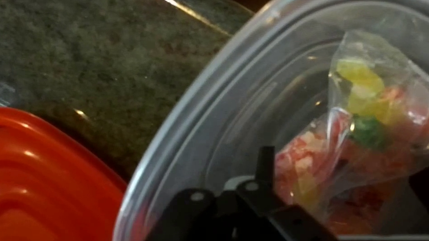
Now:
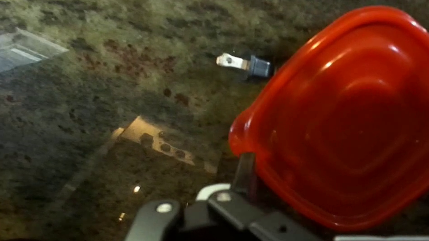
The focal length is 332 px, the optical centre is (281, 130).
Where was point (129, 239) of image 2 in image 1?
on the gripper
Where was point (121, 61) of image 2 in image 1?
out of view
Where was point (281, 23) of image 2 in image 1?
out of view
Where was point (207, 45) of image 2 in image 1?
out of view
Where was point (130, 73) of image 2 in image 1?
out of view
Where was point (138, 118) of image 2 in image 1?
out of view
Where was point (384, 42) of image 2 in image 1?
[14, 147]
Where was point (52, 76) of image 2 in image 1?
out of view
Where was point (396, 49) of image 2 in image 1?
[33, 156]
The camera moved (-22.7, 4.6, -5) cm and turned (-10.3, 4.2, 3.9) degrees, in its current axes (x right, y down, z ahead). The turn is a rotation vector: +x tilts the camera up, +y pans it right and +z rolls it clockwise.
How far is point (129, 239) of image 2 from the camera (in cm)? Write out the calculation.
Match in image 1: it moves with the camera, so can't triangulate
Estimated depth ≈ 9.4 cm
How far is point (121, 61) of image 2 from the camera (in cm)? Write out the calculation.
Match in image 1: out of view, so can't triangulate
Estimated depth ≈ 23.1 cm
